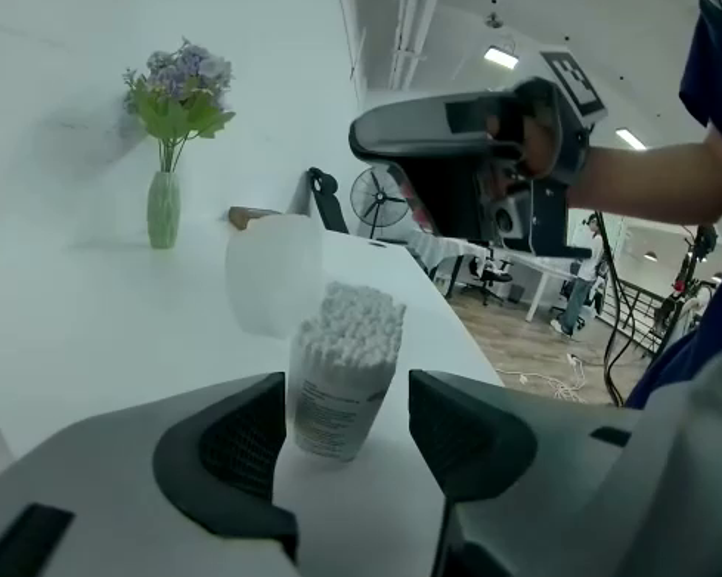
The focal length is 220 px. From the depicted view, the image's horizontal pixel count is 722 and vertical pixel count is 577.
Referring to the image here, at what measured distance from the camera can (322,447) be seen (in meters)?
0.097

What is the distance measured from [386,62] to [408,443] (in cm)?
420.2

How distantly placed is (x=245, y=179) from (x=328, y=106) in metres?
1.123

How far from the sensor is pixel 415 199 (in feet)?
0.469

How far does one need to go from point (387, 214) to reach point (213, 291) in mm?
3013

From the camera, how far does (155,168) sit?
12.48 inches

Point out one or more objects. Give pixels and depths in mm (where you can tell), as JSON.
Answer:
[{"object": "translucent lid", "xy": [270, 273]}, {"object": "uncapped cotton swab container", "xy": [344, 360], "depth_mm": 75}]

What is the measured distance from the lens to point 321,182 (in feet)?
4.295

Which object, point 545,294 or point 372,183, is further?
point 545,294

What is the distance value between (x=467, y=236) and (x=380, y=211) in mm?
3036

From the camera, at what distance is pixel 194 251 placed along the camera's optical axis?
0.335m

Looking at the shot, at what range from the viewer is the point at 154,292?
197mm

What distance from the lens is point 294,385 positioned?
0.289 ft

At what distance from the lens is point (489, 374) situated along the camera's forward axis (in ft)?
0.684

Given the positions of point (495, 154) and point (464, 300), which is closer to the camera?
point (495, 154)

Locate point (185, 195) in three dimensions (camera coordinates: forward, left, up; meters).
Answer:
(0.436, 0.441, 0.226)

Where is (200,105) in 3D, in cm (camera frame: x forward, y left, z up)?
(20.5, 22.4, 25.1)

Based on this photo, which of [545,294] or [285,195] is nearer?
[285,195]
